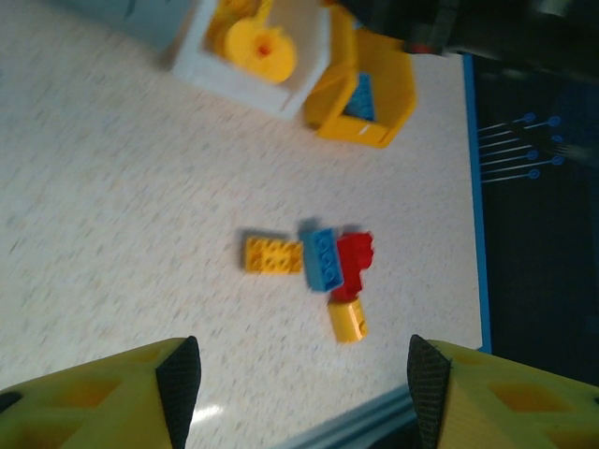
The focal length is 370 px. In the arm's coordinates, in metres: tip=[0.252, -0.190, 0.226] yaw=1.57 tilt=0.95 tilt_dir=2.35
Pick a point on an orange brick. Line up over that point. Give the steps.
Orange brick: at (273, 253)
Where the gripper would land: (85, 305)
Offset right in the picture ≈ 0.148 m
Offset up in the picture ≈ 0.040 m
Picture right, in the arm's axes = (cos(yaw), sin(yaw)) = (cos(1.57), sin(1.57)) = (0.001, 1.000)
Picture up, in the arm's axes = (-sin(yaw), cos(yaw)) = (-1.000, 0.001)
Move = offset right · picture right + offset up · picture up = 0.148 · (0.001, 1.000) + 0.040 · (-1.000, 0.001) = (-0.040, 0.148) m
New position = tip + move = (0.252, -0.190) + (-0.040, 0.148) = (0.212, -0.042) m
Length of the move = √((-0.040)² + 0.148²) = 0.153 m
Lined up before moving (within 0.02 m)? 0.153 ≥ 0.02, so no
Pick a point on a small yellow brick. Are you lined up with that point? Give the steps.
Small yellow brick: at (347, 319)
Where the gripper would land: (85, 305)
Offset right in the picture ≈ 0.248 m
Offset up in the picture ≈ -0.027 m
Picture right, in the arm's axes = (cos(yaw), sin(yaw)) = (cos(1.57), sin(1.57)) = (0.001, 1.000)
Picture up, in the arm's axes = (-sin(yaw), cos(yaw)) = (-1.000, 0.001)
Move = offset right · picture right + offset up · picture up = 0.248 · (0.001, 1.000) + (-0.027) · (-1.000, 0.001) = (0.027, 0.248) m
New position = tip + move = (0.252, -0.190) + (0.027, 0.248) = (0.279, 0.058) m
Length of the move = √(0.027² + 0.248²) = 0.249 m
Lined up (within 0.02 m)? 0.249 ≥ 0.02, so no
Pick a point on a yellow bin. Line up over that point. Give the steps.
Yellow bin: at (388, 112)
Where the gripper would land: (85, 305)
Offset right in the picture ≈ 0.299 m
Offset up in the picture ≈ 0.216 m
Picture right, in the arm's axes = (cos(yaw), sin(yaw)) = (cos(1.57), sin(1.57)) = (0.001, 1.000)
Picture up, in the arm's axes = (-sin(yaw), cos(yaw)) = (-1.000, 0.001)
Move = offset right · picture right + offset up · picture up = 0.299 · (0.001, 1.000) + 0.216 · (-1.000, 0.001) = (-0.216, 0.299) m
New position = tip + move = (0.252, -0.190) + (-0.216, 0.299) = (0.036, 0.109) m
Length of the move = √((-0.216)² + 0.299²) = 0.369 m
Lined up before moving (within 0.02 m)? 0.369 ≥ 0.02, so no
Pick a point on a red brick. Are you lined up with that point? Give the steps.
Red brick: at (355, 263)
Where the gripper would land: (85, 305)
Offset right in the picture ≈ 0.261 m
Offset up in the picture ≈ 0.034 m
Picture right, in the arm's axes = (cos(yaw), sin(yaw)) = (cos(1.57), sin(1.57)) = (0.001, 1.000)
Picture up, in the arm's axes = (-sin(yaw), cos(yaw)) = (-1.000, 0.001)
Move = offset right · picture right + offset up · picture up = 0.261 · (0.001, 1.000) + 0.034 · (-1.000, 0.001) = (-0.034, 0.261) m
New position = tip + move = (0.252, -0.190) + (-0.034, 0.261) = (0.218, 0.071) m
Length of the move = √((-0.034)² + 0.261²) = 0.263 m
Lined up (within 0.02 m)? 0.263 ≥ 0.02, so no
